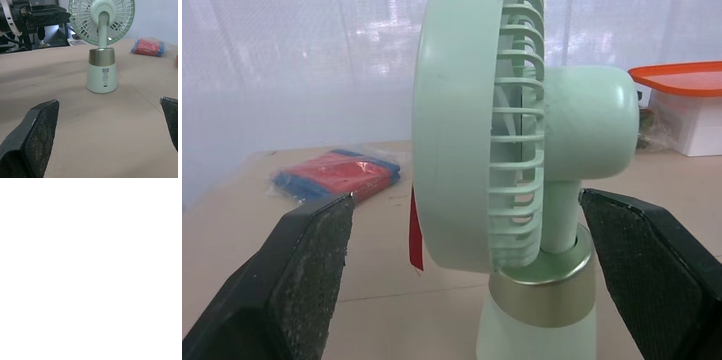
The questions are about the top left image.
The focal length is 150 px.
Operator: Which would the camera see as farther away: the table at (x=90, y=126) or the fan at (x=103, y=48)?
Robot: The fan is further away.
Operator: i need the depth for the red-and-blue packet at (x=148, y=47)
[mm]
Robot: About 561 mm from the camera.
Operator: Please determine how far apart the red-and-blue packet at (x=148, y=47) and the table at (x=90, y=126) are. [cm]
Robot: Roughly 43.3 cm.
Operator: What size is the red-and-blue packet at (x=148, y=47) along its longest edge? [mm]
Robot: I'd put the red-and-blue packet at (x=148, y=47) at 115 mm.
